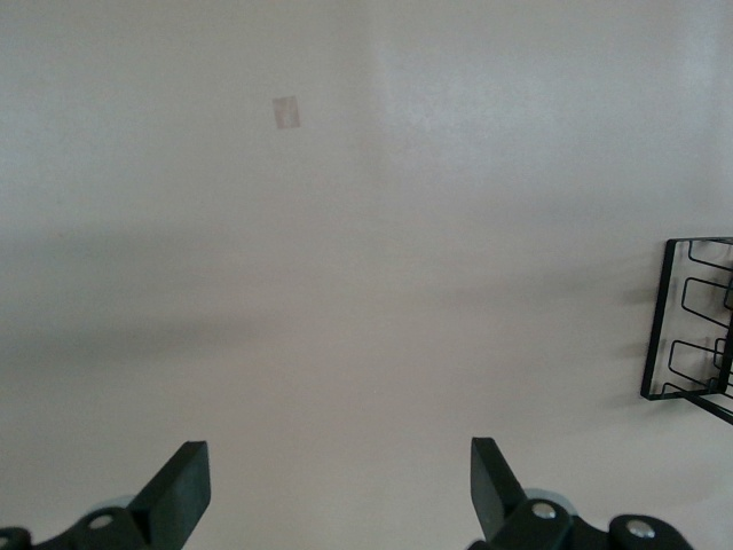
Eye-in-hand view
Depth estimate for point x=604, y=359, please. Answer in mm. around 596 mm
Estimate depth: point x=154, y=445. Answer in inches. around 20.0 in
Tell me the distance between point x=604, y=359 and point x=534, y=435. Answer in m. around 0.141 m
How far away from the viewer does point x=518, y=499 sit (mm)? around 114 mm
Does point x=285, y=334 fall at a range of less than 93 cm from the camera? yes
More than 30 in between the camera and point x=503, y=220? no
